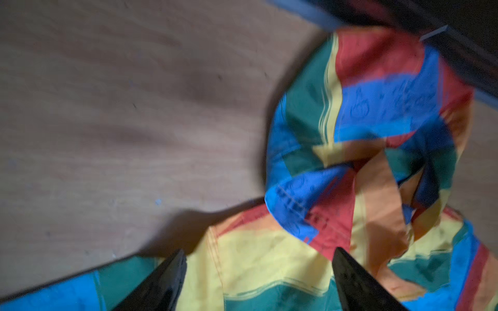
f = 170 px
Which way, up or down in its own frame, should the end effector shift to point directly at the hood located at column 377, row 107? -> up
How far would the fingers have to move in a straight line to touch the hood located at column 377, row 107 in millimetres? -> around 210 mm
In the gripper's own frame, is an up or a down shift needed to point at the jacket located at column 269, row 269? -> down
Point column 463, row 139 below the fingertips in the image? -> no
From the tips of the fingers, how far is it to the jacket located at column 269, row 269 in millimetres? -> around 113 mm
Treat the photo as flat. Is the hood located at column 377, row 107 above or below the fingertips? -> above
